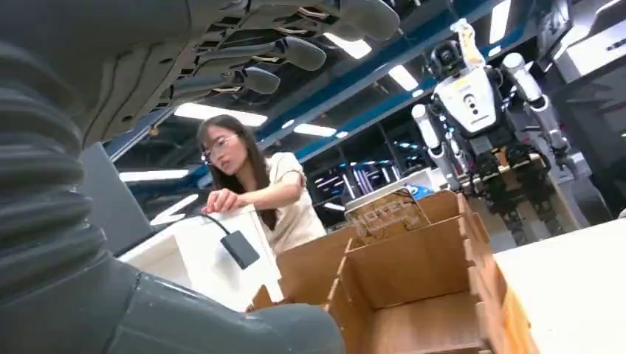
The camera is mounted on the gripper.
what's the gap in depth from the card at column 386, row 214 to the spot at column 246, row 251 310 mm.
Estimate the camera's range to the spot at column 371, row 254. 254 mm.
From the card at column 386, row 214, how far is the spot at column 246, row 251? 366 mm.
